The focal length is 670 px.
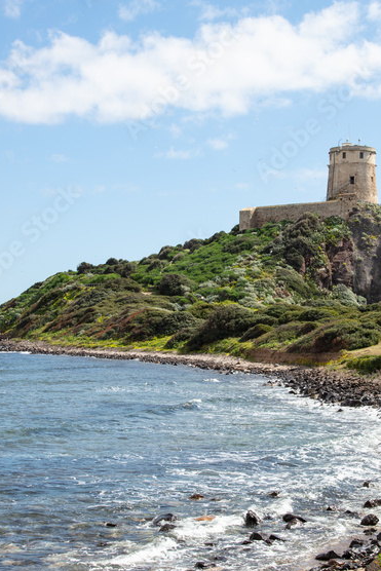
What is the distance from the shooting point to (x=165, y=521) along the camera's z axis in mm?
12989

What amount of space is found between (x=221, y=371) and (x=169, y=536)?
44483 mm

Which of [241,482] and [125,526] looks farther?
[241,482]

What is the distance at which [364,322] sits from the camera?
51684mm

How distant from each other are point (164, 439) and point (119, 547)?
454 inches

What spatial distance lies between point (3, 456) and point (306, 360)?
3561cm

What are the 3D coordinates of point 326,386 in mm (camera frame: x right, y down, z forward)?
(8027, 6056, 38850)

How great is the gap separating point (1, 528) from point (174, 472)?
5.78 m

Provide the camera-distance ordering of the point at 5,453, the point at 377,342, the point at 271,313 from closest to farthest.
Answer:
the point at 5,453, the point at 377,342, the point at 271,313

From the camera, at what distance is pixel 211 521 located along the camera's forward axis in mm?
13064

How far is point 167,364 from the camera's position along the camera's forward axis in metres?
63.3

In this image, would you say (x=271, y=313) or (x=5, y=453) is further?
(x=271, y=313)

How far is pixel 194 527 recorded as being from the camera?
41.5ft

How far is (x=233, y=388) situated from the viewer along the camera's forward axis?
41342 millimetres

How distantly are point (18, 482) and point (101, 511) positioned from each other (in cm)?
359

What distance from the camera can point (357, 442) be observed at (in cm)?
2219

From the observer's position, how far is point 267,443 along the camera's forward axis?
2200cm

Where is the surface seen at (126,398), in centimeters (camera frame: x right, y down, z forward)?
(-332, 606, 3547)

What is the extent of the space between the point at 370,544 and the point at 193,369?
4774cm

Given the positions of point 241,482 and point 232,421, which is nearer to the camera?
point 241,482

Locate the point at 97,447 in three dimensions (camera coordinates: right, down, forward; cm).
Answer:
(-294, 518, 2138)

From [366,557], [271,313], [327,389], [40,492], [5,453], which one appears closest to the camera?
[366,557]

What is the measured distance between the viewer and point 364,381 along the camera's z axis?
38716 millimetres
